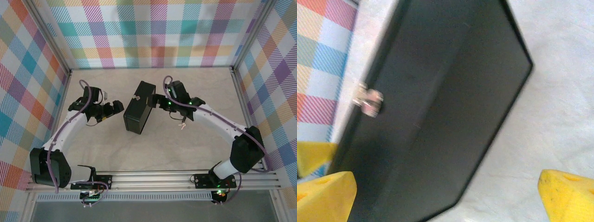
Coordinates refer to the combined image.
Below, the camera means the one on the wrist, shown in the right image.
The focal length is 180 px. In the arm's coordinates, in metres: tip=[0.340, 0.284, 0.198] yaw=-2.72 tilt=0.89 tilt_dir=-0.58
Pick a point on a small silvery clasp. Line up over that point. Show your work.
Small silvery clasp: pixel (367, 101)
Where the gripper would land: (524, 166)
Error right in the picture ~ -0.085 m
Error up in the picture ~ 0.060 m
Picture right, in the arm's axes = (cos(yaw), sin(yaw)) = (cos(-2.72), sin(-2.72)) = (-0.912, -0.409)
Picture up, in the arm's axes = (-sin(yaw), cos(yaw)) = (0.409, -0.912)
Move = error right * picture right + error up * picture up = -0.085 * (-0.912, -0.409) + 0.060 * (0.409, -0.912) = (0.102, -0.020) m
Target = tip + move = (0.340, 0.284) + (0.102, -0.020) = (0.442, 0.264) m
Length of the move = sqrt(0.102**2 + (-0.020)**2) = 0.104 m
Lined up to begin with (within 0.02 m)? 0.104 >= 0.02, so no
